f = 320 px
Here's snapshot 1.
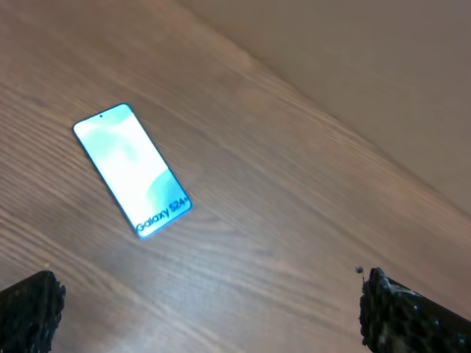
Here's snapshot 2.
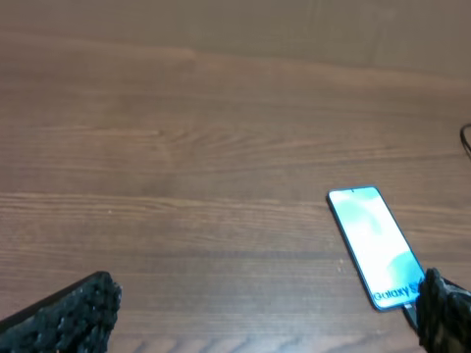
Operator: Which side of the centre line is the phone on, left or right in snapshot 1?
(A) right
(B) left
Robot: B
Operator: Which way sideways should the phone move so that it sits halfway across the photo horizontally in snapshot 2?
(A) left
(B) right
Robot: A
